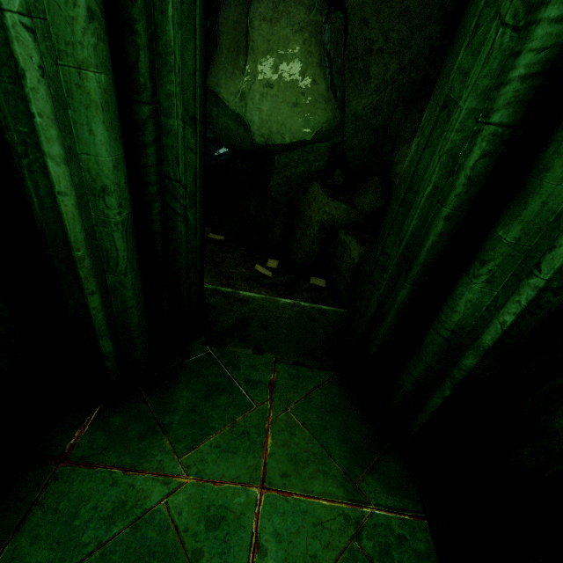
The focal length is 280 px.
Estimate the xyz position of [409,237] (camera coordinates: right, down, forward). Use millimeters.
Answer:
(739, -256, 1625)

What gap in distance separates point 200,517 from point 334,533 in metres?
0.67

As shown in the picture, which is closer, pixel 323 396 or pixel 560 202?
pixel 560 202

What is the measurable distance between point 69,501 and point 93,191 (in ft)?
4.72

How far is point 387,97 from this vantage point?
24.6 feet

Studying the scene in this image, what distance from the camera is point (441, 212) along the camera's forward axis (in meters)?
1.45

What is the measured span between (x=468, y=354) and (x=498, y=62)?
1266 millimetres

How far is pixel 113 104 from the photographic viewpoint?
1041 mm

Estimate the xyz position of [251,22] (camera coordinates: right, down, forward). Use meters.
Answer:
(-0.68, -5.83, 6.33)

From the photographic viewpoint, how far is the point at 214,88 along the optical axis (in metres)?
7.43

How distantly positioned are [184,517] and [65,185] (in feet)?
5.08

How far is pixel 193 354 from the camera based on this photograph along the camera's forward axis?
2145mm

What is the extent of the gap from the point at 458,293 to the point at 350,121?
26.9ft

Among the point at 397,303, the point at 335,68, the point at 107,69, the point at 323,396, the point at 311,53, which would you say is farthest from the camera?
the point at 335,68

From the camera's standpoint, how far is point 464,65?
124 cm

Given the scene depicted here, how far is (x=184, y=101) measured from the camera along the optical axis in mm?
1372

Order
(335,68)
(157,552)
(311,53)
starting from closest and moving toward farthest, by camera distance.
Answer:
(157,552)
(311,53)
(335,68)

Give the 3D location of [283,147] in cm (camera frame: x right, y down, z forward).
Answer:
(6, -386, 809)

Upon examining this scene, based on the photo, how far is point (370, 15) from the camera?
263 inches

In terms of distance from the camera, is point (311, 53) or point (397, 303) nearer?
point (397, 303)

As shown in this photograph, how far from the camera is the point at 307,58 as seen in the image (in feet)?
21.6

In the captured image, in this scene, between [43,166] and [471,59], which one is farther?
[471,59]

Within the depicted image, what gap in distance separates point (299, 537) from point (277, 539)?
11 centimetres
